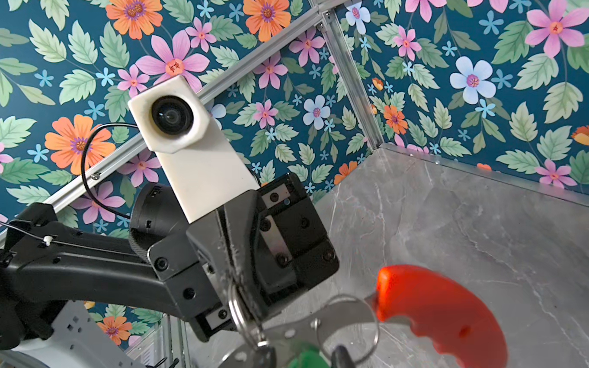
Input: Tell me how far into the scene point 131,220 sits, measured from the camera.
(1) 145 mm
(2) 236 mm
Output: 2
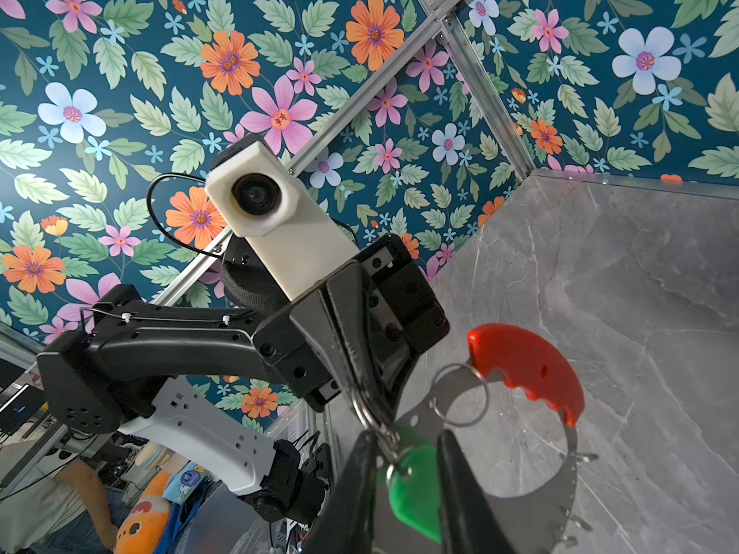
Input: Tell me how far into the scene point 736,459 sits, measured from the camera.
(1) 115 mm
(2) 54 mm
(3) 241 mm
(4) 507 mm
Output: 3
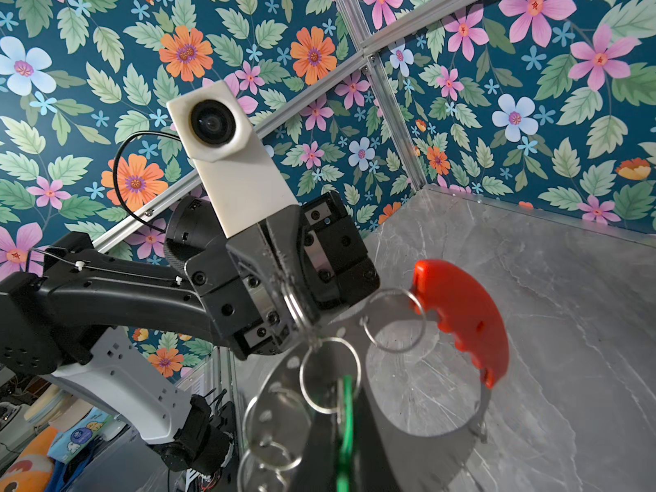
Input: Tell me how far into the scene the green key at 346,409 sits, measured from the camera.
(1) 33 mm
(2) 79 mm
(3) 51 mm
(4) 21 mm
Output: 2
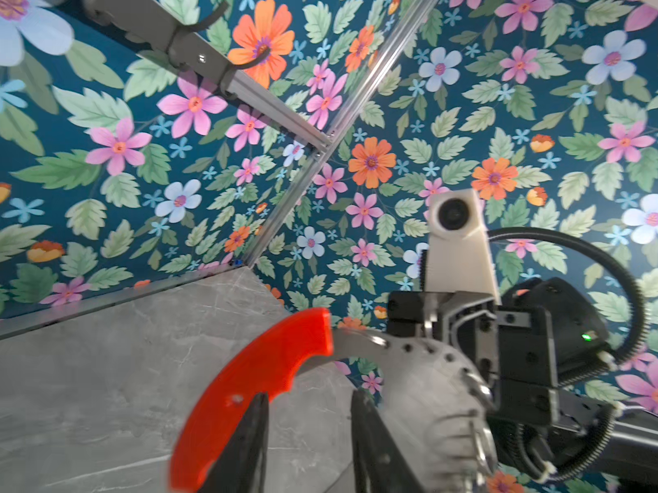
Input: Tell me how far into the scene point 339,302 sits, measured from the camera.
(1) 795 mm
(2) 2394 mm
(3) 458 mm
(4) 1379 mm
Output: 1
